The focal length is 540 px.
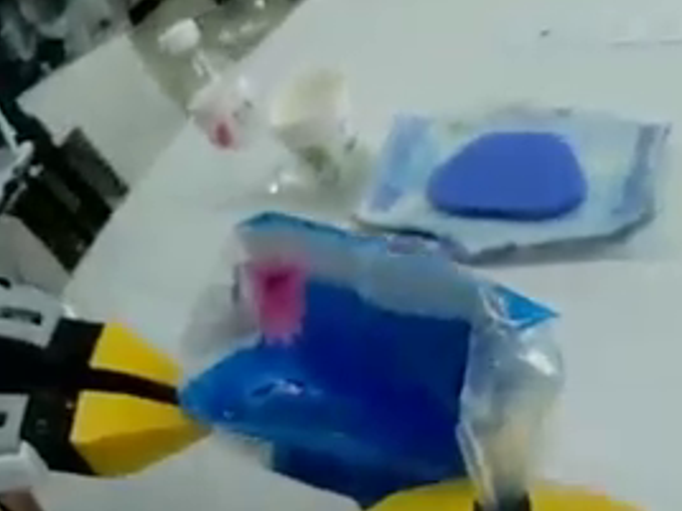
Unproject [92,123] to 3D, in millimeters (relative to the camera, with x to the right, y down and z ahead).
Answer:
(-1009, -493, 1934)

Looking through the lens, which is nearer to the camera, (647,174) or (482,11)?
(647,174)

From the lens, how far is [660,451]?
0.658 feet

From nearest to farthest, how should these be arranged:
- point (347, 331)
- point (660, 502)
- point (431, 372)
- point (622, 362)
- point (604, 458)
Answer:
1. point (431, 372)
2. point (347, 331)
3. point (660, 502)
4. point (604, 458)
5. point (622, 362)

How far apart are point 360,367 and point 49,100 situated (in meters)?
2.318

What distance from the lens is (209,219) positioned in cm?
53.6

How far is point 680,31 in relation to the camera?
0.366 metres

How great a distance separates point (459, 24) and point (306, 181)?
251 mm

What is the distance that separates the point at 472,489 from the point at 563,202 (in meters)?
0.252

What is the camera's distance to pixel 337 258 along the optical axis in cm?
15.3

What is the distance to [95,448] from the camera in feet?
0.509

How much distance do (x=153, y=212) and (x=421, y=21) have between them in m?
0.387

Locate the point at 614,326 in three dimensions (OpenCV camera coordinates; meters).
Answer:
(0.139, 0.038, 0.251)

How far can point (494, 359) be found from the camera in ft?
0.308

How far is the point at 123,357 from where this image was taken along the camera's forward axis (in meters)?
0.178

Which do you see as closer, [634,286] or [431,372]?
[431,372]

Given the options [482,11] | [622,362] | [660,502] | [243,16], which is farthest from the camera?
[243,16]

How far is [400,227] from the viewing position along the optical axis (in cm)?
36.8

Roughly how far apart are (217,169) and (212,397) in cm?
46.4

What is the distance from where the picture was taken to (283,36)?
0.797 meters

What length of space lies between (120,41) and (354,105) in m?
1.848

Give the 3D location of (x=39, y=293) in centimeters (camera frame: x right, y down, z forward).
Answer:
(-12.5, 1.5, 19.6)

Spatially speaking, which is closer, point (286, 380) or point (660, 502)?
point (286, 380)
